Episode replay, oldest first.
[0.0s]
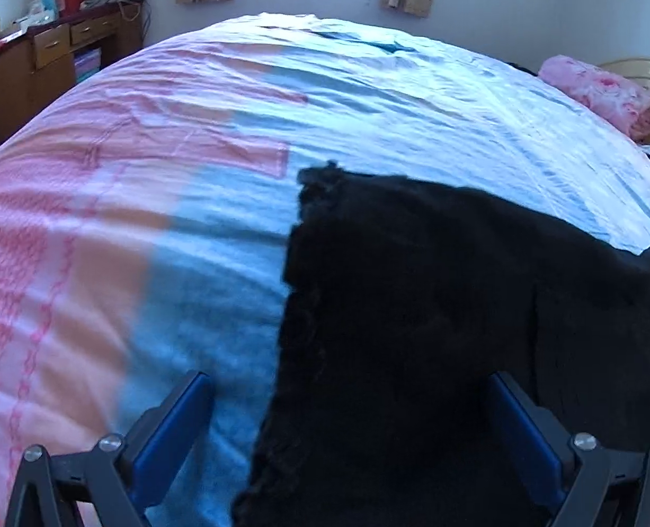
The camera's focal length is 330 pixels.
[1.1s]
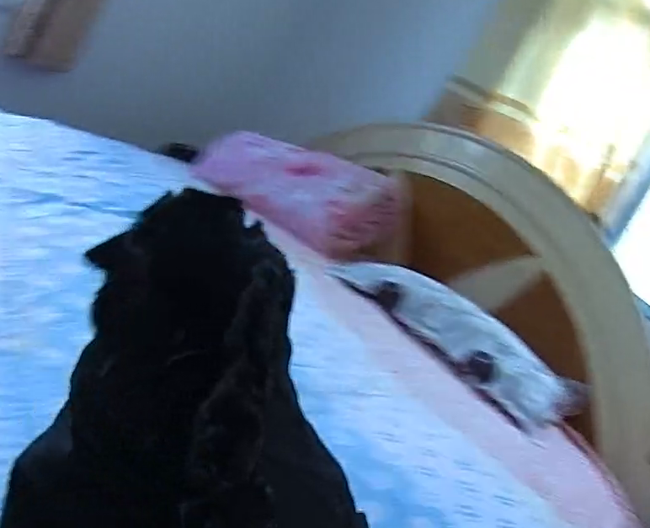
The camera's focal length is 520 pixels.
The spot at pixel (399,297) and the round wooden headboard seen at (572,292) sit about 492 millimetres from each other.
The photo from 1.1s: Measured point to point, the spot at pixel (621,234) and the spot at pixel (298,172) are 958 millimetres apart.
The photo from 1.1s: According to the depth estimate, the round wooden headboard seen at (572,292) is 1252 millimetres from the camera.
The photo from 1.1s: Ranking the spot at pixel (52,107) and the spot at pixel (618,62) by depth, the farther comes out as the spot at pixel (52,107).
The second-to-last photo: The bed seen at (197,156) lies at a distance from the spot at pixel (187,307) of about 102 millimetres.
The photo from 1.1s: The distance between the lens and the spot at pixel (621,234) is 1354 millimetres.
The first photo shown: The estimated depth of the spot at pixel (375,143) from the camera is 227 millimetres.
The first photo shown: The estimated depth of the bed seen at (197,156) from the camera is 177 millimetres.
